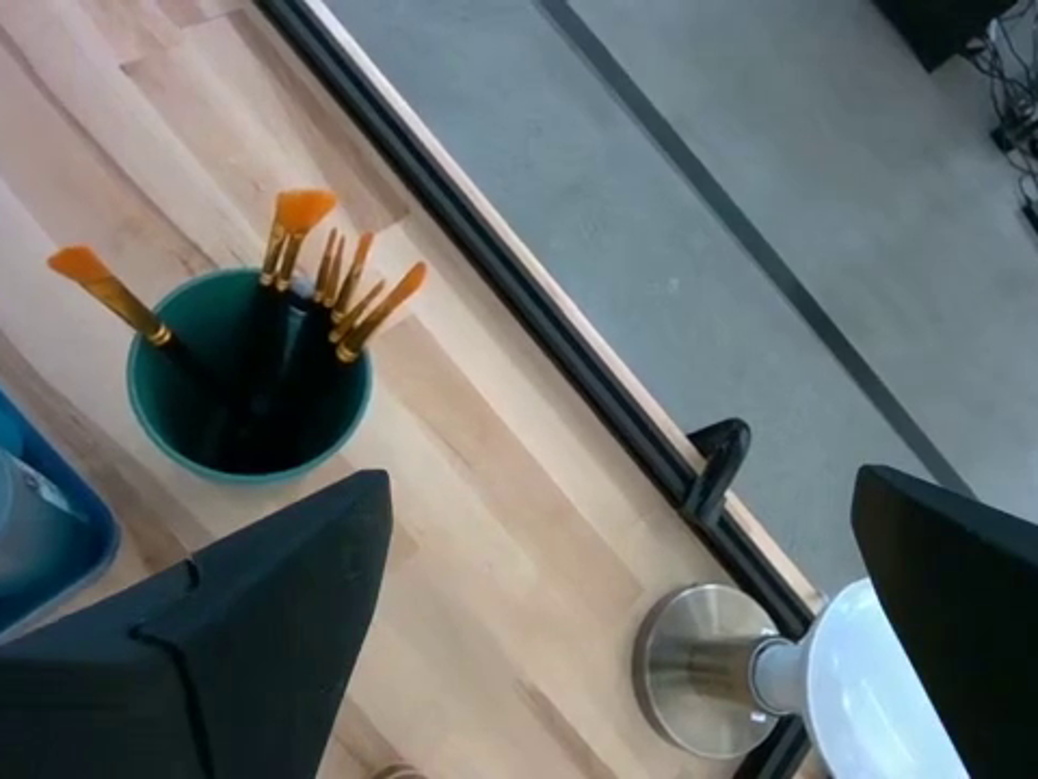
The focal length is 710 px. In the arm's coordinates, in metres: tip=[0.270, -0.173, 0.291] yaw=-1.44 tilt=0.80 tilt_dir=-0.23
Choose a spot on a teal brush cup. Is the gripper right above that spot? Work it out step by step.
Teal brush cup: at (245, 390)
Going straight down, the gripper lands at: (395, 616)
Error right in the image ≈ -0.085 m
Error up in the image ≈ 0.091 m
Image right, in the arm's axes = (cos(yaw), sin(yaw)) = (cos(-1.44), sin(-1.44)) = (0.130, -0.991)
Image up, in the arm's axes = (-sin(yaw), cos(yaw)) = (0.991, 0.130)
Move = error right × image right + error up × image up = -0.085 × (0.130, -0.991) + 0.091 × (0.991, 0.130) = (0.079, 0.096) m
Target = tip + move = (0.270, -0.173) + (0.079, 0.096) = (0.349, -0.077) m
Length of the move = √(0.079² + 0.096²) = 0.124 m
Lined up (within 0.02 m)? 0.124 ≥ 0.02, so no
